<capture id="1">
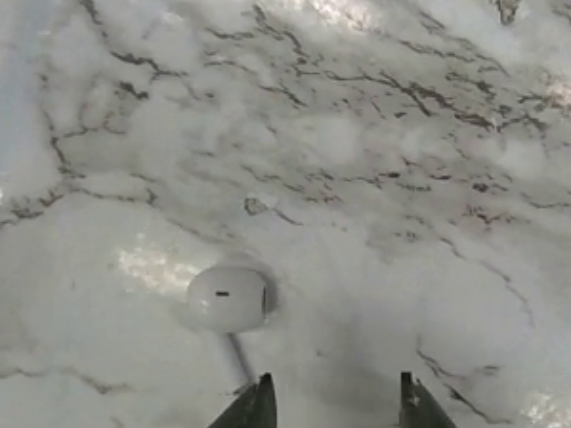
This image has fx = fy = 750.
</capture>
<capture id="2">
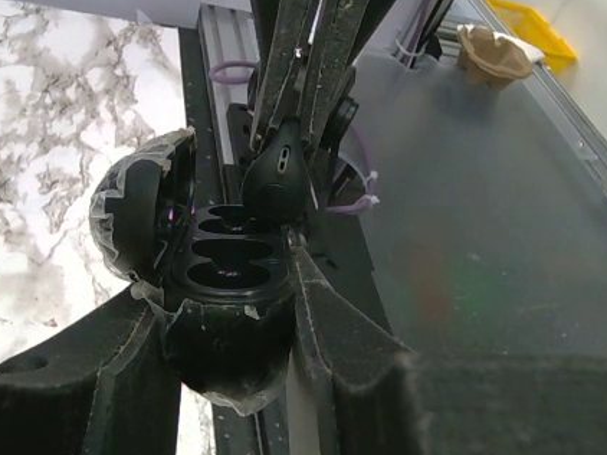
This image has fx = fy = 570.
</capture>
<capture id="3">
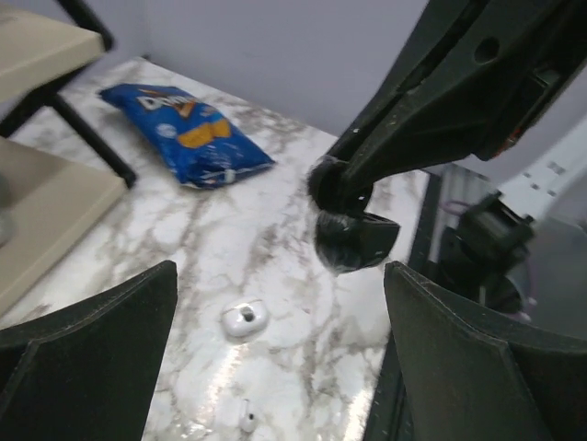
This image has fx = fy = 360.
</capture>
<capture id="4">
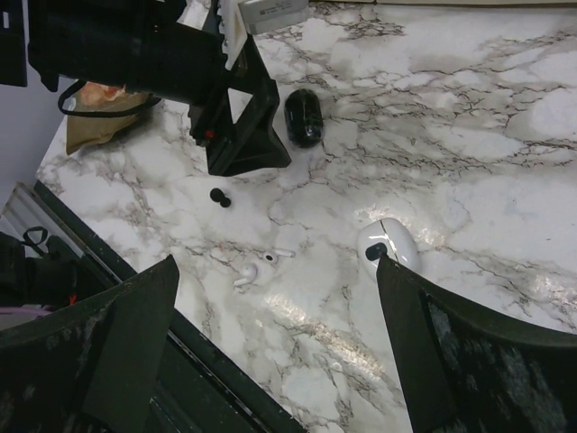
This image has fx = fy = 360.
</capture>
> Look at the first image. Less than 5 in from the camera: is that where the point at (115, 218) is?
No.
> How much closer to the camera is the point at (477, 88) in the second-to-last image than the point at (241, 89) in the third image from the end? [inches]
18.4 in.
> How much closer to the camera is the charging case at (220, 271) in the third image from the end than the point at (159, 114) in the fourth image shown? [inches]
15.9 in.
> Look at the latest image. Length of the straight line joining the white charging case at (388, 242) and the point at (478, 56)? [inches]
Approx. 7.4 in.
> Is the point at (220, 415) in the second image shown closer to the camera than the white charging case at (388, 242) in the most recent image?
No.
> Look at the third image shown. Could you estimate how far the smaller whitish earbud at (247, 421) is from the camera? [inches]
Approx. 14.1 in.
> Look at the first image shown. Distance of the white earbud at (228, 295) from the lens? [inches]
Approx. 7.1 in.
